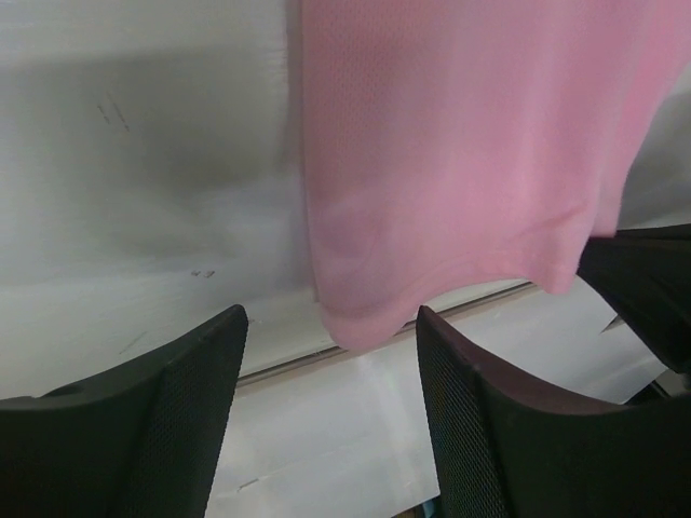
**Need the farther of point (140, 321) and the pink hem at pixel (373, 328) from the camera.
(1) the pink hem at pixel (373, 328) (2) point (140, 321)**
(1) the pink hem at pixel (373, 328)

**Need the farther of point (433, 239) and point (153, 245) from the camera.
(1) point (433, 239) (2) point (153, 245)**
(1) point (433, 239)

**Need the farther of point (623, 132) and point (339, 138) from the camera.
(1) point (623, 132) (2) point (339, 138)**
(1) point (623, 132)

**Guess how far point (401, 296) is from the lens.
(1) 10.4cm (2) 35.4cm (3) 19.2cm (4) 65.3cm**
(3) 19.2cm

